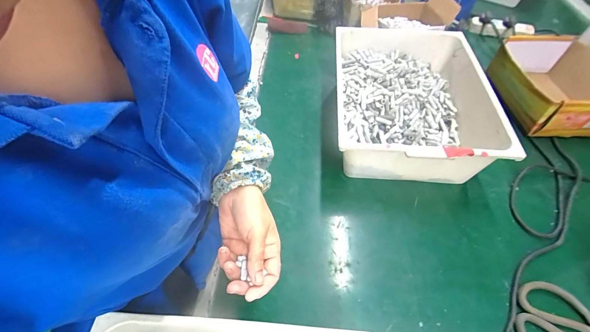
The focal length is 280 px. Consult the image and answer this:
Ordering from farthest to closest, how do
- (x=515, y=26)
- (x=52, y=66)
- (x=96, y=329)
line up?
(x=515, y=26), (x=96, y=329), (x=52, y=66)

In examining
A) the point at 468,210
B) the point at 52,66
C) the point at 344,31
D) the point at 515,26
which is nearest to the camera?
the point at 52,66

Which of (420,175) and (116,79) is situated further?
(420,175)

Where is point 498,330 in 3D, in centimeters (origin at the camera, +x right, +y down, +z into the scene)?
(27.5, 22.2, 38.1)

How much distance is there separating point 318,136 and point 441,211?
0.907 ft

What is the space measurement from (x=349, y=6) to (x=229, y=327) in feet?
2.653

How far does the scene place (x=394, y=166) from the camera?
0.479 meters

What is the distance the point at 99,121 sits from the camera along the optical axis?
14.5 centimetres

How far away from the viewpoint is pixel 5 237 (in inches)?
5.45

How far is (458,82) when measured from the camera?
610mm

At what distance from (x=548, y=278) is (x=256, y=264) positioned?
1.426ft

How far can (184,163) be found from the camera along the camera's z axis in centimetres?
22.7

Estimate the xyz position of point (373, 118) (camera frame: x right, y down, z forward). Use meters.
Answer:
(0.153, -0.093, 0.544)

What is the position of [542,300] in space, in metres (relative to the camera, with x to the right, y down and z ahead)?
(0.349, 0.190, 0.396)

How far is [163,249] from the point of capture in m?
0.215

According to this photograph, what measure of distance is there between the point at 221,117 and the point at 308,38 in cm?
69.7

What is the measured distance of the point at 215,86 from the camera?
9.75 inches

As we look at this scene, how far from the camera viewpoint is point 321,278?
0.439 m

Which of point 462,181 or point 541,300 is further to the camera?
point 462,181

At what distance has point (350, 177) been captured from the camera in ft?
1.781

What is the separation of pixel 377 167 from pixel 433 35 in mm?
412

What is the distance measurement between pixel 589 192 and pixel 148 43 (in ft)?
2.510

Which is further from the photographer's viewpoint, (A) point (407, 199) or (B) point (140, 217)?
(A) point (407, 199)
